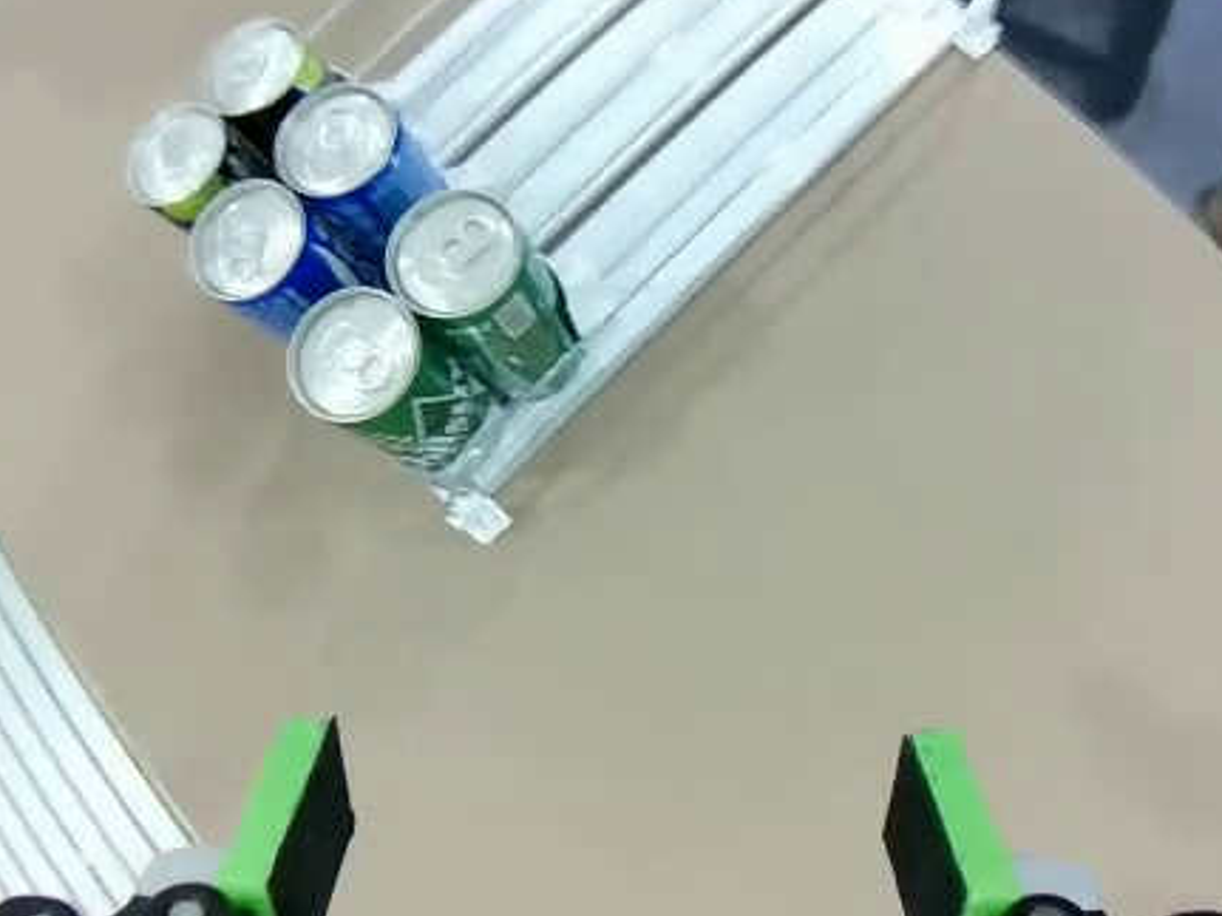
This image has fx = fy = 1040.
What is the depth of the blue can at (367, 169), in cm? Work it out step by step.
Real span ≈ 4.7 cm
Edge pixels: (317, 212), (409, 136)
Span in the image = √((409 - 317)² + (212 - 136)²) = 119 px
Depth = focal length × real span / span in the image = 1040 × 4.7 / 119 = 41.1 cm
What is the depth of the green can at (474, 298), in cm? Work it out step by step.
Real span ≈ 4.7 cm
Edge pixels: (440, 334), (528, 245)
Span in the image = √((528 - 440)² + (334 - 245)²) = 125 px
Depth = focal length × real span / span in the image = 1040 × 4.7 / 125 = 39.1 cm
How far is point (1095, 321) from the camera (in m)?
0.463
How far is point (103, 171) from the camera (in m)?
0.583
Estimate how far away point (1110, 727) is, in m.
0.429
